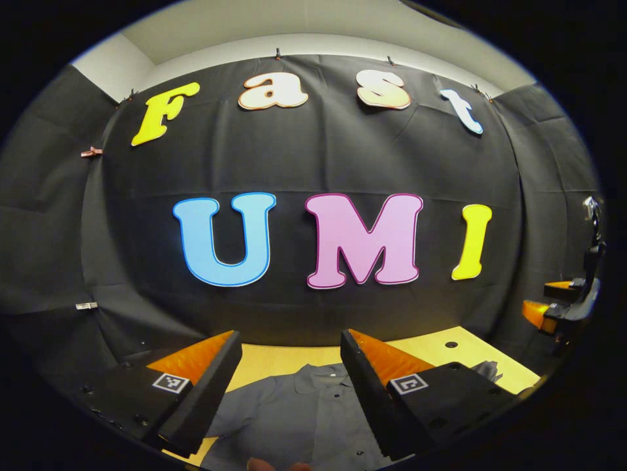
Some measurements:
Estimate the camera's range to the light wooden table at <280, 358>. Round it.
About 61 centimeters from the camera.
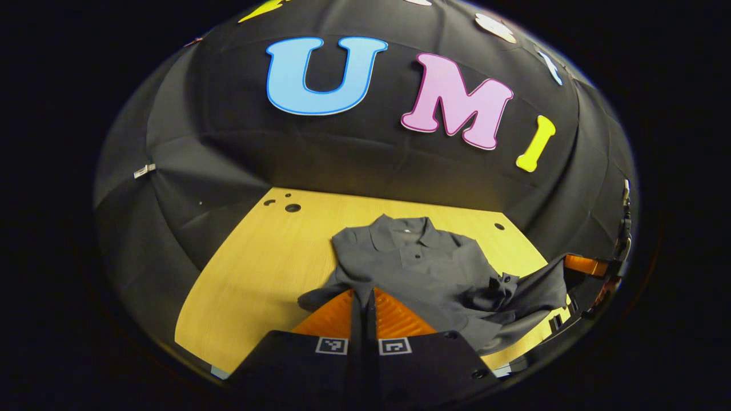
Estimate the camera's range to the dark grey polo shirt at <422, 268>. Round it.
About 42 centimeters from the camera.
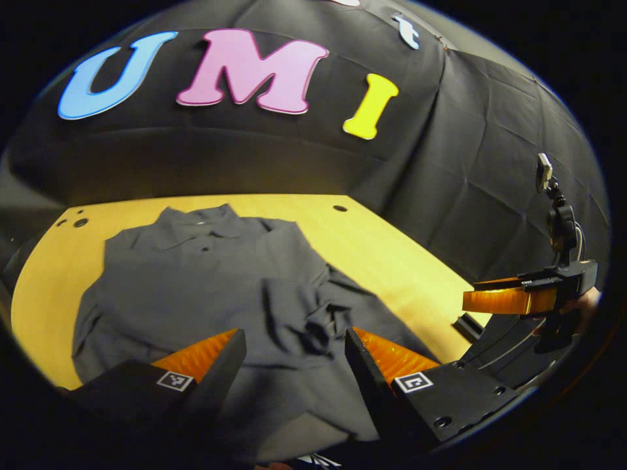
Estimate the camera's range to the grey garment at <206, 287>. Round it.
About 28 centimeters from the camera.
